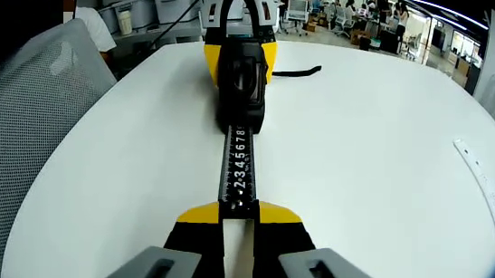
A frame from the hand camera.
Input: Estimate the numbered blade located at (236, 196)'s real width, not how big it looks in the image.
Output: Around 0.9 in, I'd say.
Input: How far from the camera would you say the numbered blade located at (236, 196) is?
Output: It's about 4.8 in away.
